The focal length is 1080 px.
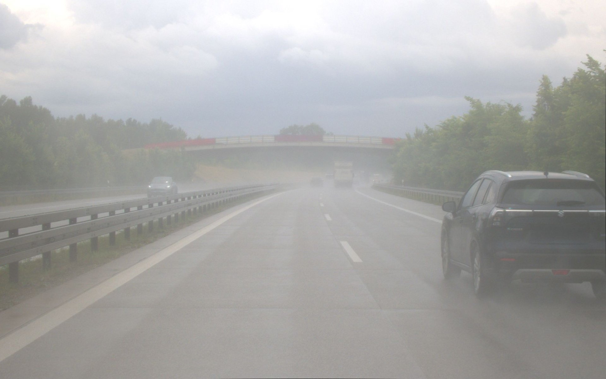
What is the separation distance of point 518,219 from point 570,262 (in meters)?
0.69

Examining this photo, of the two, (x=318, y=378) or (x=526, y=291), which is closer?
(x=318, y=378)

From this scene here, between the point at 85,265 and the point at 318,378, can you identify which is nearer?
the point at 318,378

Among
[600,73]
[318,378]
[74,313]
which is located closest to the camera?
[318,378]

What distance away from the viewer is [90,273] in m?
16.8

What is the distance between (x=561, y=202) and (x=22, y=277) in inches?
302

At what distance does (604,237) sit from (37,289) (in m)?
7.47

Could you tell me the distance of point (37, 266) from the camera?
1845 cm

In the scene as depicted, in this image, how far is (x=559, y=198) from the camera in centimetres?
1104

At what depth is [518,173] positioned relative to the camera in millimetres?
11220

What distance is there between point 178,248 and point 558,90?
1122 inches

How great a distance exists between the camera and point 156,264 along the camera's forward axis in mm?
18210

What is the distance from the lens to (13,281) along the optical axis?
1486 cm

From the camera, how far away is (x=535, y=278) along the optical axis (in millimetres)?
10995

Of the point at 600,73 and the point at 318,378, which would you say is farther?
the point at 600,73

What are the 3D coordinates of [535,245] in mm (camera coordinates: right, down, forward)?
(2404, 605, 11079)

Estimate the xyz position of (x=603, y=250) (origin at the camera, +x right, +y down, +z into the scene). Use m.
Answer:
(3.10, 0.66, 11.08)

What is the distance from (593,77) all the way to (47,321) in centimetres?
3159

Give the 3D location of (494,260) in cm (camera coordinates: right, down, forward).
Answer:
(198, 76, 1107)

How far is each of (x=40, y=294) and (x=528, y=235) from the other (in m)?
6.39

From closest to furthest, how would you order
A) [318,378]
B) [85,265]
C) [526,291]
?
[318,378] < [526,291] < [85,265]

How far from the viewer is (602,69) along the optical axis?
3925cm

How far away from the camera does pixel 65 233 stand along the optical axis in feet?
52.1
